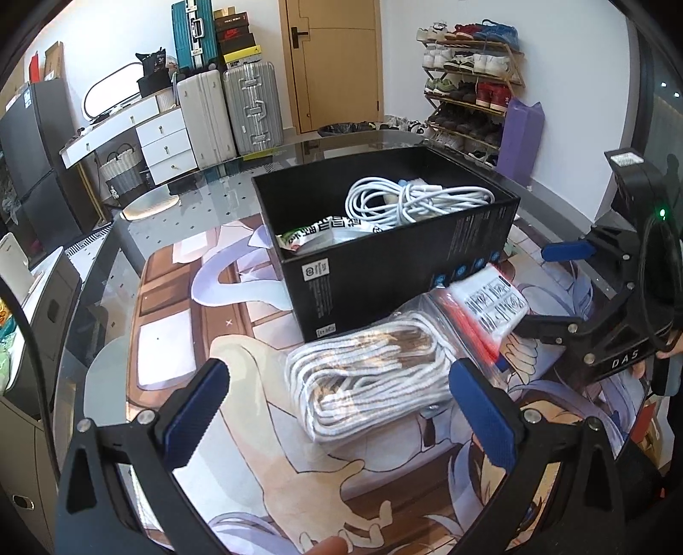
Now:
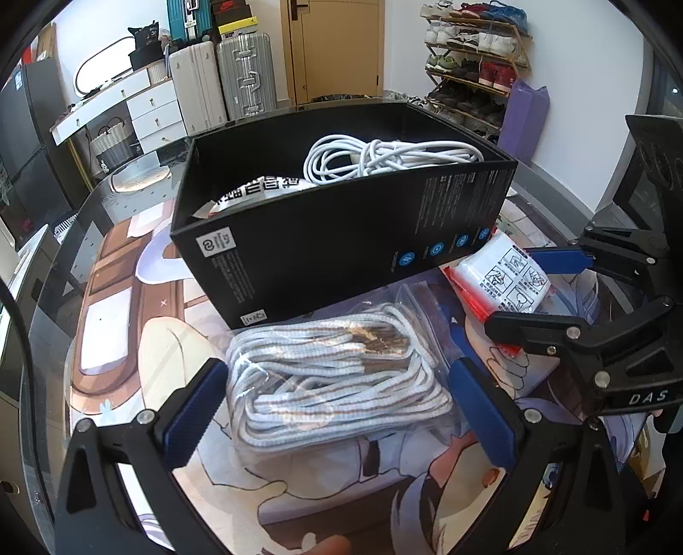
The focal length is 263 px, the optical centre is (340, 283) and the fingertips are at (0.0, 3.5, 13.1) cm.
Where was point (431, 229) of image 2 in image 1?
[458, 256]
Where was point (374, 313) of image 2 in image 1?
[404, 320]
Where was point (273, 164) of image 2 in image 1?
[320, 202]
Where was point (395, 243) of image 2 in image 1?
[433, 268]
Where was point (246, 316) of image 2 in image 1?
[320, 330]
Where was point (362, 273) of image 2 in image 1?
[408, 290]
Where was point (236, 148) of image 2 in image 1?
[289, 189]
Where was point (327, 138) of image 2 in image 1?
[363, 180]
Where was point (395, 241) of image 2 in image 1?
[434, 266]
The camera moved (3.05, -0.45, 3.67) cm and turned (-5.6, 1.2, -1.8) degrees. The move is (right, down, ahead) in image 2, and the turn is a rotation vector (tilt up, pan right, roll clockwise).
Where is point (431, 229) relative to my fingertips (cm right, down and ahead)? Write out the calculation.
Same point in image 1: (458, 256)
Lens distortion: too large to triangulate
Estimated depth ≈ 12.8 cm
Right of the camera ≈ 4.7 cm
Down from the camera ≈ -2.8 cm
Offset = (right, down, depth) − fingertips = (4.7, -2.8, 12.8) − (0.0, 3.5, 13.1) = (4.7, -6.3, -0.3) cm
Would the fingertips close on that exact spot? no
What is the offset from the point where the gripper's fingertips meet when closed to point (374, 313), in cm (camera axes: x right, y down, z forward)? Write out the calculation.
Same point in image 1: (404, 320)
Lens distortion: too large to triangulate
Estimated depth ≈ 11.9 cm
Right of the camera = (x − centre x) × depth / focal length = (374 − 340) × 11.9 / 263 = 1.5 cm
Down from the camera = (y − centre y) × depth / focal length = (313 − 283) × 11.9 / 263 = 1.4 cm
Offset = (right, down, depth) − fingertips = (1.5, 1.4, 11.9) − (0.0, 3.5, 13.1) = (1.5, -2.1, -1.2) cm
Would the fingertips close on that exact spot? no
